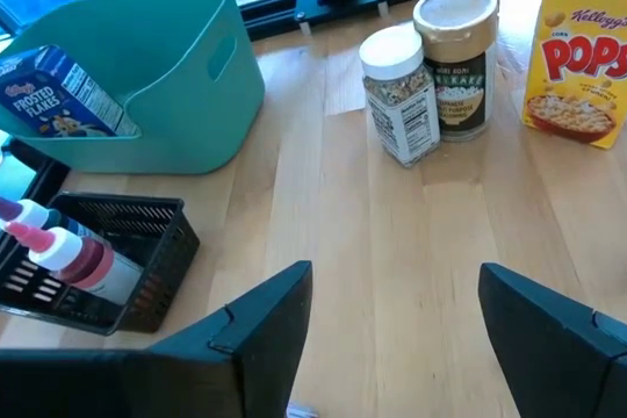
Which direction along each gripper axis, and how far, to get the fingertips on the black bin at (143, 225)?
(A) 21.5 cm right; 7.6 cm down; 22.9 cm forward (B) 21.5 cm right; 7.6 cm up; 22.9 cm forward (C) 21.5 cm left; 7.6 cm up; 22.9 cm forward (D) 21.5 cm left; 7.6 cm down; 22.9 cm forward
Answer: D
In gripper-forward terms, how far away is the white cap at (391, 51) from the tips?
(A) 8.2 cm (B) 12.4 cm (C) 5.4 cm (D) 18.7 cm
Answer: D
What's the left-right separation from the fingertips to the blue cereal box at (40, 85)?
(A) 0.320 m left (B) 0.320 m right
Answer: A
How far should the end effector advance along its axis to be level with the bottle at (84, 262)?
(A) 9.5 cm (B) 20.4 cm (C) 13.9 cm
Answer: C
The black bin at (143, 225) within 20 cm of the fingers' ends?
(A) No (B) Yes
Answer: A
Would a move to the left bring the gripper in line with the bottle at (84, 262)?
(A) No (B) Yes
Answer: B
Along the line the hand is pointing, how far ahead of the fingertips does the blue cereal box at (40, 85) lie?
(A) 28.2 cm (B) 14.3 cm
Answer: A
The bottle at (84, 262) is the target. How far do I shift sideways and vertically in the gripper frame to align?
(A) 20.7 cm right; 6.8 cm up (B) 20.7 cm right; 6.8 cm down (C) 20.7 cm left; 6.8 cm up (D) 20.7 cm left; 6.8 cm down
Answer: D
